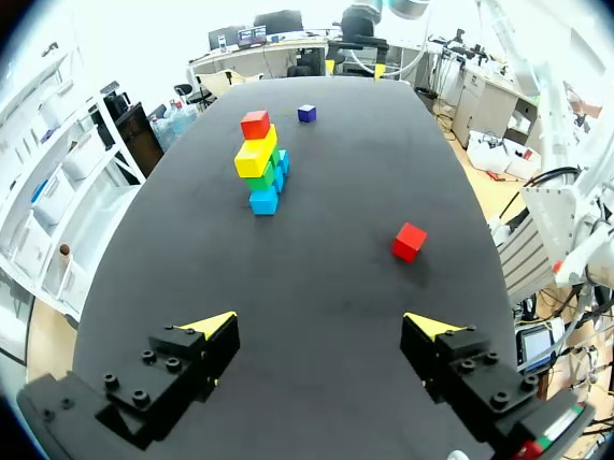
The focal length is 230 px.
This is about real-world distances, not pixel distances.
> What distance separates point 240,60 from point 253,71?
Around 261 mm
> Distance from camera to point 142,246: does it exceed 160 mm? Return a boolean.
True
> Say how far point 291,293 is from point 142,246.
Around 273 mm
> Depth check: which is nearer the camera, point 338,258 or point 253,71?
Point 338,258
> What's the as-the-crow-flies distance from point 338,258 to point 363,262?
Around 32 mm
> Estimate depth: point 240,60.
Around 2364 mm
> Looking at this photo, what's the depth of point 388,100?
Around 549 mm
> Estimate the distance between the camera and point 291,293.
Around 249 mm
